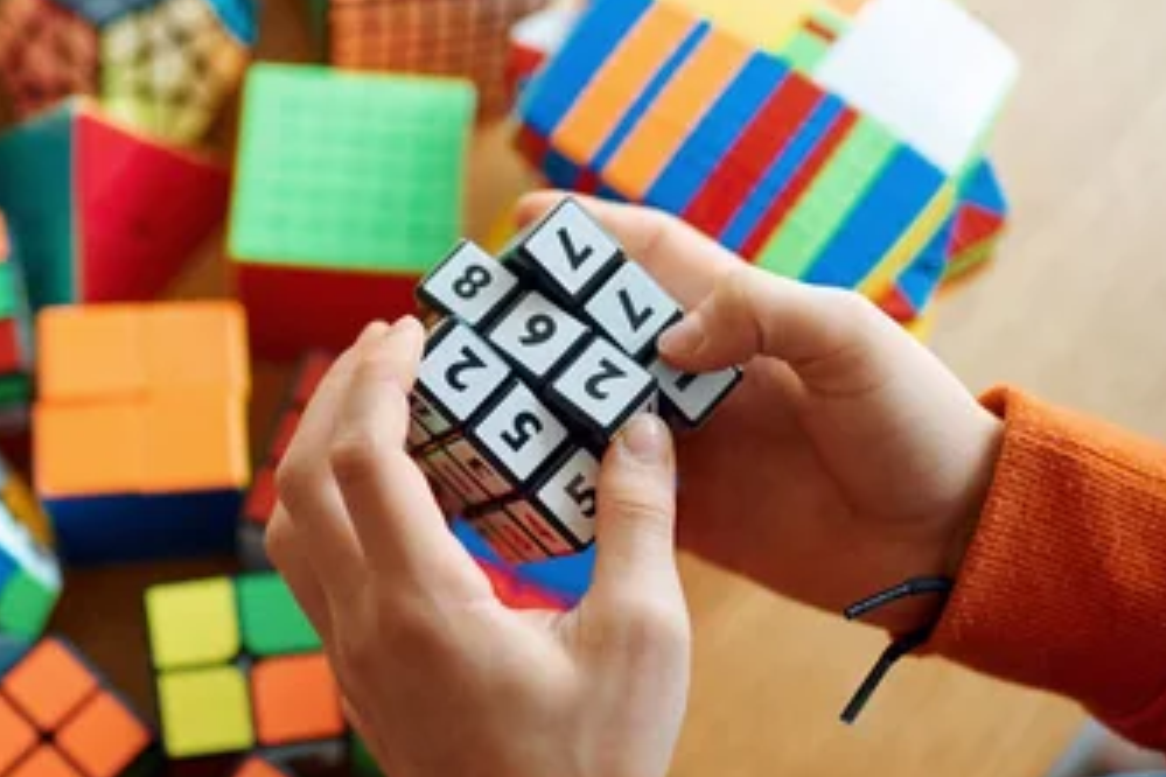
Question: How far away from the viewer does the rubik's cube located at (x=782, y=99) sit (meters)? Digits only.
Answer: 0.624

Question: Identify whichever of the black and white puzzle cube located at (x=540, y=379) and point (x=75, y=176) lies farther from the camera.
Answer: point (x=75, y=176)

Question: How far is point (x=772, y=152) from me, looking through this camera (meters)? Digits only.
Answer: 0.623

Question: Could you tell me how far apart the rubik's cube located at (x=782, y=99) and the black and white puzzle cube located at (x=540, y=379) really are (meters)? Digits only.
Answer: 0.164

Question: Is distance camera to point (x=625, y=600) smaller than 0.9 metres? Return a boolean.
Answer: true

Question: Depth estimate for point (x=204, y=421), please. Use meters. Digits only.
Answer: 0.666

